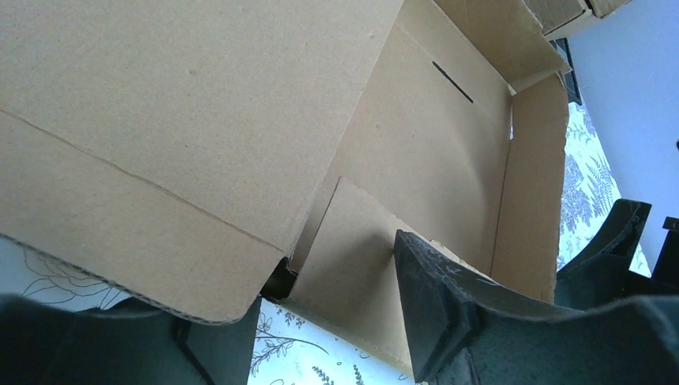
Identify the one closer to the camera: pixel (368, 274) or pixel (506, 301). Pixel (506, 301)
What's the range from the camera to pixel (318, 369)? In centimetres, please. Around 18.5 cm
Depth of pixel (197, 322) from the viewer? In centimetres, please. Around 7.0 cm
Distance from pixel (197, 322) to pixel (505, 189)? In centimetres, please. Around 31.2 cm
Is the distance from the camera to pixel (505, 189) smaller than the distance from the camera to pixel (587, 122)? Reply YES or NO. YES
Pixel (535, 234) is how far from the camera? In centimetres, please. Around 26.8 cm
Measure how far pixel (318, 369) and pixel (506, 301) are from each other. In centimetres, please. Around 14.2 cm
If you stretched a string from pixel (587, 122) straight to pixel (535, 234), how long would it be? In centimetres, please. Around 43.6 cm
